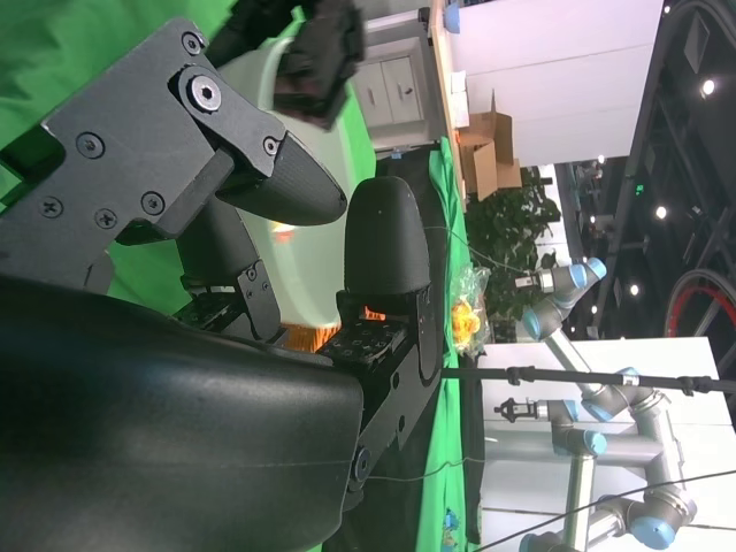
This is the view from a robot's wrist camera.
Input: Find the distance between the spot at pixel 719,312 and the camera.
Output: I'd say 4.89 m.
Input: distance camera the spot at pixel 542,73
Output: About 2.43 m from the camera.
Input: Tell me how far into the scene the spot at pixel 570,191 sits, measured from the camera.
Output: I'd say 5.74 m.
Input: I need to know if the spot at pixel 229,428 is closer than 0.13 m to the camera.
Output: Yep.
Input: By how much does the camera's distance to the spot at pixel 616,322 exceed its distance to the spot at pixel 147,217?
Output: Just about 5.80 m.
Input: Depth estimate for the spot at pixel 263,418, please.
Output: 0.09 m from the camera.
